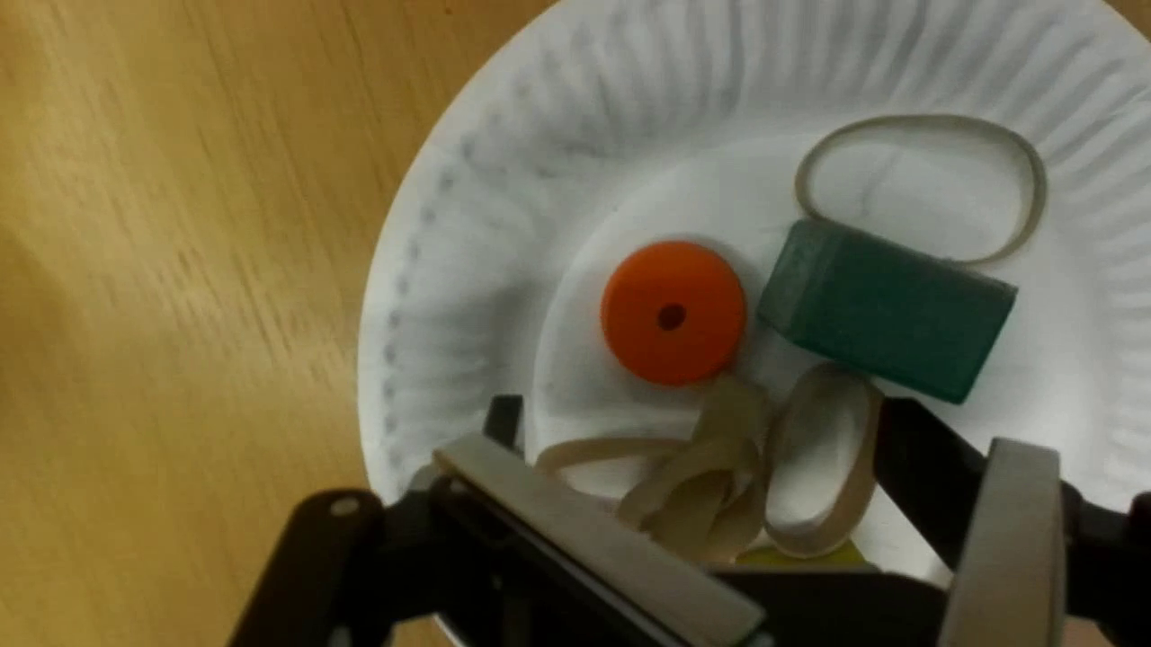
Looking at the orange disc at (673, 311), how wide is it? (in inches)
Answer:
~1.5 in.
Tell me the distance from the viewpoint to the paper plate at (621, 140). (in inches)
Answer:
~6.8 in.
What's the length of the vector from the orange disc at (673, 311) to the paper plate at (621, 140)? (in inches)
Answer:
~1.9 in.
